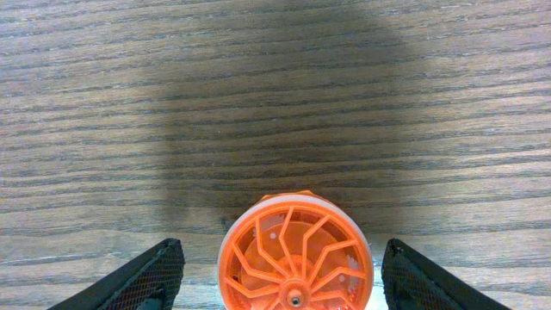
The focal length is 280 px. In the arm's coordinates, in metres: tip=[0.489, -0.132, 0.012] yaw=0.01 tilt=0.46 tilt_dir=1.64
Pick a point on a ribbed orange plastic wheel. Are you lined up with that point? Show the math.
Ribbed orange plastic wheel: at (296, 250)
Where the gripper would land: (275, 254)
Offset right in the picture ≈ 0.007 m
Offset up in the picture ≈ 0.004 m
Picture right, in the arm's axes = (cos(yaw), sin(yaw)) = (cos(0.01), sin(0.01)) = (1.000, 0.010)
Picture up, in the arm's axes = (-sin(yaw), cos(yaw)) = (-0.010, 1.000)
Move = offset right · picture right + offset up · picture up = 0.007 · (1.000, 0.010) + 0.004 · (-0.010, 1.000) = (0.007, 0.004) m
New position = tip + move = (0.489, -0.132) + (0.007, 0.004) = (0.496, -0.128) m
Length of the move = √(0.007² + 0.004²) = 0.008 m
Lined up (within 0.02 m)? 0.008 < 0.02, so yes
